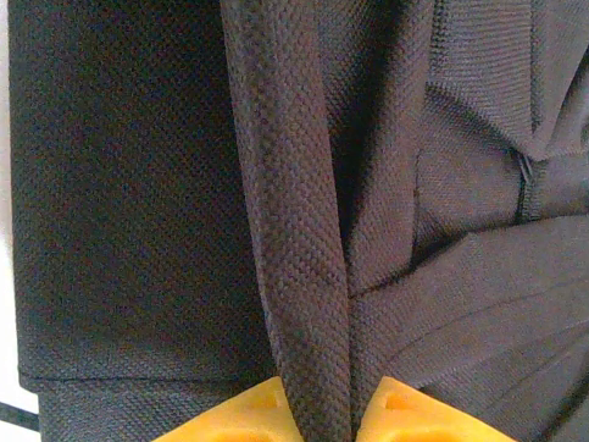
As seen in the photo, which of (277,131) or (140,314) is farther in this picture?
(140,314)

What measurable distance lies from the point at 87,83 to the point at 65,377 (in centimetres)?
6.0

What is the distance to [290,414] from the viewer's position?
7.6cm

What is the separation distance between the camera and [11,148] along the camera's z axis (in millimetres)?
98

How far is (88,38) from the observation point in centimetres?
9.5

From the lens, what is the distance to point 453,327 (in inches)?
6.12

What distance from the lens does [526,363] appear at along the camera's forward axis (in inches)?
8.29

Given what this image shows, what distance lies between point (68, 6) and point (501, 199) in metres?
0.158

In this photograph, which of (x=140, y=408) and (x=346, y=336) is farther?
(x=140, y=408)

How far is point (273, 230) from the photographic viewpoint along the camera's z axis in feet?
0.248

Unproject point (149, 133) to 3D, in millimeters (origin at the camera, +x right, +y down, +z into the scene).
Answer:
(-30, -18, 101)

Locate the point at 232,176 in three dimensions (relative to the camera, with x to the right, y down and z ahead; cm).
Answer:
(-1.4, -1.0, 10.7)

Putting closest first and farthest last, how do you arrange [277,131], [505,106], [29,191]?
[277,131] < [29,191] < [505,106]

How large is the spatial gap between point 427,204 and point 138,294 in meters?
0.092

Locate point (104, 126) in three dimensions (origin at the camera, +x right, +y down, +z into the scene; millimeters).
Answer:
(-38, -19, 99)

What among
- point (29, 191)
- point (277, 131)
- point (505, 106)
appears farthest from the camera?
point (505, 106)

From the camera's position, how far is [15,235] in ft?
0.323

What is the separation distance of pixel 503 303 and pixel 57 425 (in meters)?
0.149

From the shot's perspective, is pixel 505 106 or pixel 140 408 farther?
pixel 505 106

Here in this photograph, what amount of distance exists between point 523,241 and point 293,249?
0.142m

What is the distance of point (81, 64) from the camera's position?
9.5 centimetres

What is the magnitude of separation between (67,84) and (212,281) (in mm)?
49

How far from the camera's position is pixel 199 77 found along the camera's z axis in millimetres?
101
